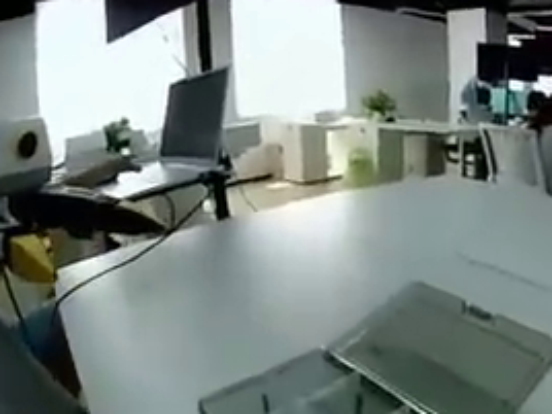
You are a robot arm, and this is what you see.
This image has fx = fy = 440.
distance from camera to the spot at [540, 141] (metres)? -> 1.86 m
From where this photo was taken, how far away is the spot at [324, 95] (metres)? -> 5.59 m
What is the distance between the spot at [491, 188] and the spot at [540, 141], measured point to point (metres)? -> 1.00 m
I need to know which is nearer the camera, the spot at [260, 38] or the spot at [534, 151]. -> the spot at [534, 151]
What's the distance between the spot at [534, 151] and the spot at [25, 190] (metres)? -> 2.18 m
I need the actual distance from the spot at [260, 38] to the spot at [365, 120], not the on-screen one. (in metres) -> 1.74 m
